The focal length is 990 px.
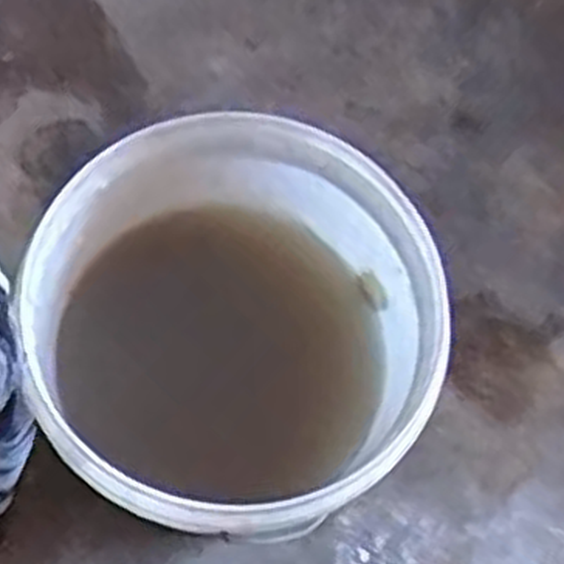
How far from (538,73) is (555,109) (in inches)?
1.50

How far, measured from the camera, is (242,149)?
0.66 metres

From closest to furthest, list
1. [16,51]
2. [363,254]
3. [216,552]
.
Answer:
[363,254] < [216,552] < [16,51]

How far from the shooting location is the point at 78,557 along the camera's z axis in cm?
74.3

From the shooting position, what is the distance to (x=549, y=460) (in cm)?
83.8

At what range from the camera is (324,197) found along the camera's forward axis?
2.225ft

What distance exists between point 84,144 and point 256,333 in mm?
236

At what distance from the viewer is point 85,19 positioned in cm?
91.4

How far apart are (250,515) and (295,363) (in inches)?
11.34

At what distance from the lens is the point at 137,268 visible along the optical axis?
876 mm

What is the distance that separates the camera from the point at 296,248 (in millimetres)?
802

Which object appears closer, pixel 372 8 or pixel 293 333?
pixel 293 333

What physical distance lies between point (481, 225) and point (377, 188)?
0.29m

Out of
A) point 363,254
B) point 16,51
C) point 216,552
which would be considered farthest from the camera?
point 16,51

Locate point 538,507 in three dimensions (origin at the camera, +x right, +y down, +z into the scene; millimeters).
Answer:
(205, 183, 824)

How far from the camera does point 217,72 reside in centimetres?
90.9

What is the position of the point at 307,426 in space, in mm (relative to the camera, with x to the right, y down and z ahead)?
(21, 122, 835)

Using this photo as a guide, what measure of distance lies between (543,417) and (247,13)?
446 mm

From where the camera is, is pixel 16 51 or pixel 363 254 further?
pixel 16 51

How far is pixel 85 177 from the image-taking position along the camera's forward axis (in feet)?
2.04

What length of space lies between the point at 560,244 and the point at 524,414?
15.1 cm

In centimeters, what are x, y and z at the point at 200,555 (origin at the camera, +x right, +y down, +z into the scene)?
(-6.3, 21.3, 75.7)
